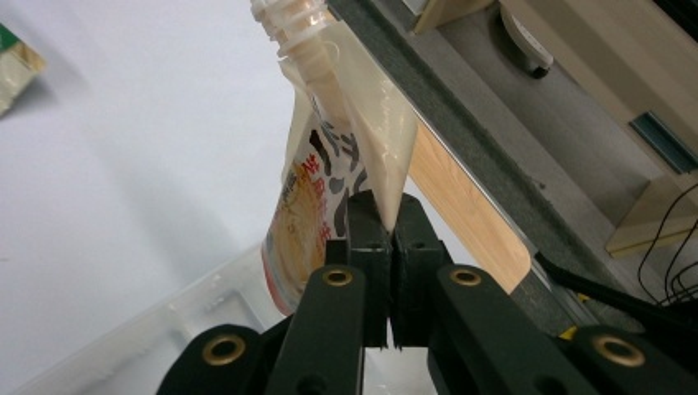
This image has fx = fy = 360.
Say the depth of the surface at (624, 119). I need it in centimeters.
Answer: Depth: 113.3 centimeters.
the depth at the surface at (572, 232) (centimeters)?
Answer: It's roughly 132.9 centimeters from the lens.
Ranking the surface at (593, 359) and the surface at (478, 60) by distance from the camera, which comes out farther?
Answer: The surface at (478, 60) lies farther out.
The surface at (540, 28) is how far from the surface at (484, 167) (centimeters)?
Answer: About 49.3 centimeters, straight-line.
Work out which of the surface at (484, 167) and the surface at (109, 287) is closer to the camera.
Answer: That would be the surface at (109, 287).
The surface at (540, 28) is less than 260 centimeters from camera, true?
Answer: Yes
